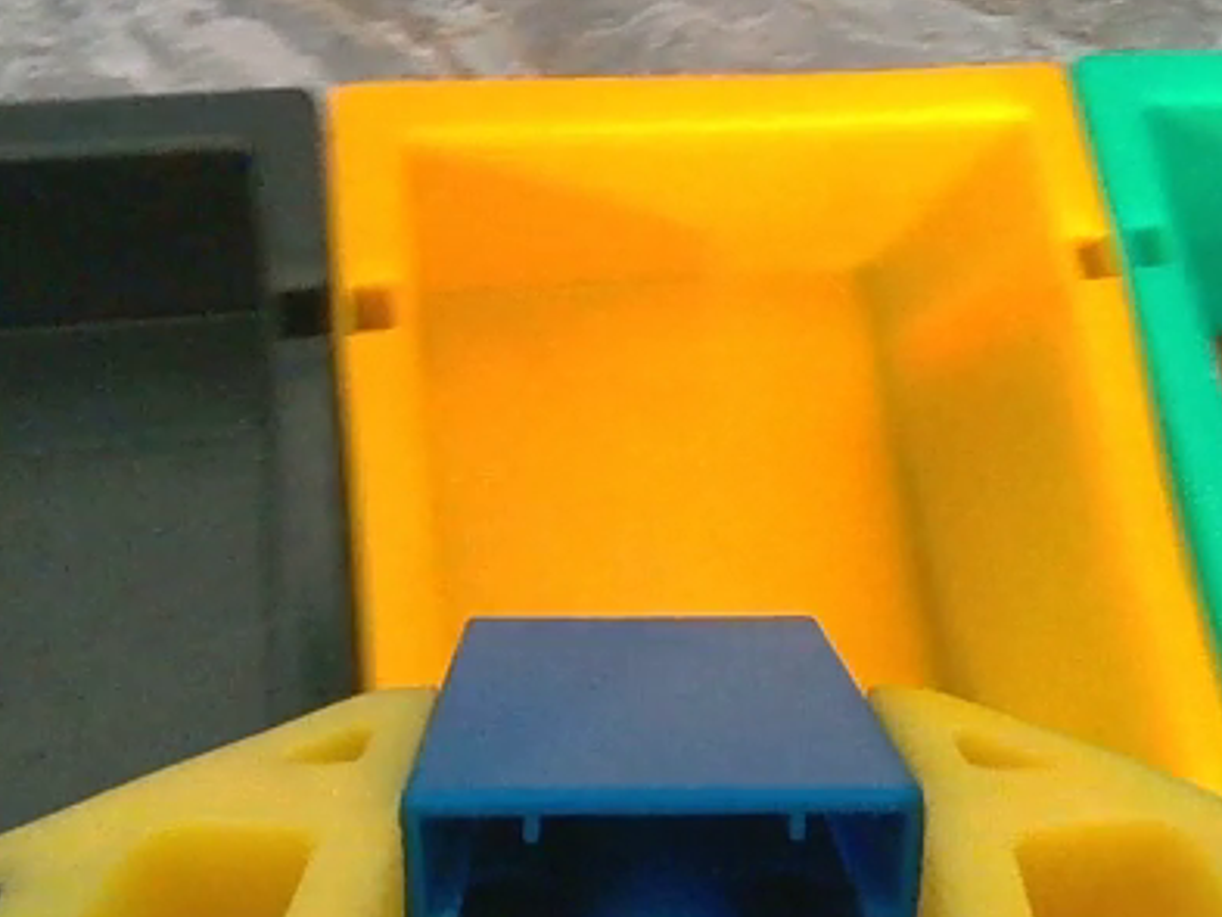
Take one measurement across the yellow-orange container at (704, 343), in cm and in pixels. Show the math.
Actual span ≈ 12.1 cm
Opposite edges: (350, 456), (1151, 431)
Span in pixels = √((1151 - 350)² + (456 - 431)²) = 801 px
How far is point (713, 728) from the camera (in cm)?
7.3
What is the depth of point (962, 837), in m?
0.069
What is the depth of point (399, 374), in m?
0.168
